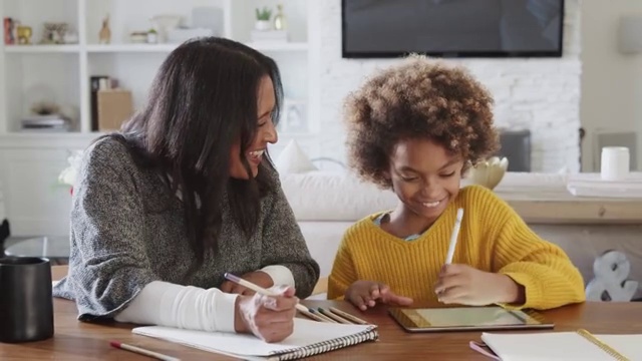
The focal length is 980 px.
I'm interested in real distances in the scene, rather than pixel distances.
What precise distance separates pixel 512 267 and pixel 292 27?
4.85 m

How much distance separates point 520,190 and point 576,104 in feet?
8.71

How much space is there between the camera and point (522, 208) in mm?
3006

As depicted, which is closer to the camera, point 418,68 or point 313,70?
point 418,68

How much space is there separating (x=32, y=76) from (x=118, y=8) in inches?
28.5

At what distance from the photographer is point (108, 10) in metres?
6.36

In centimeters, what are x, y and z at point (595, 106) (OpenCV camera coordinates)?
(173, -46, 620)

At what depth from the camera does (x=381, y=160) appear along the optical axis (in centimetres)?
178

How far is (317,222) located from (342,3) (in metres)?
3.09

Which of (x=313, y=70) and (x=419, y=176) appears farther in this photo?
(x=313, y=70)

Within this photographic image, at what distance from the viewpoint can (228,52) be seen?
1553 mm

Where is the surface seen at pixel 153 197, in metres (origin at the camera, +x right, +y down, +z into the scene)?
(-0.26, 0.03, 1.54)

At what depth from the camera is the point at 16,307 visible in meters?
1.28

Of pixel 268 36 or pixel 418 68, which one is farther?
pixel 268 36

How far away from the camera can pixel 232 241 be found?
1628mm

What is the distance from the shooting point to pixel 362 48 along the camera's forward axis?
5.93 m

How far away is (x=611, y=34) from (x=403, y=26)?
4.43 ft

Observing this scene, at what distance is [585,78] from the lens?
620 centimetres

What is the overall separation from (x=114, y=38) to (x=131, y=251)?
5.16m

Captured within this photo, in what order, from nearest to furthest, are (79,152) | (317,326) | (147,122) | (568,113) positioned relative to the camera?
1. (317,326)
2. (147,122)
3. (79,152)
4. (568,113)

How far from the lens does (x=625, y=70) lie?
6.14 meters

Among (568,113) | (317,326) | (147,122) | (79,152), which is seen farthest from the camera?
(568,113)

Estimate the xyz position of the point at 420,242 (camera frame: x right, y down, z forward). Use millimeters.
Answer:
(176, 109, 1738)
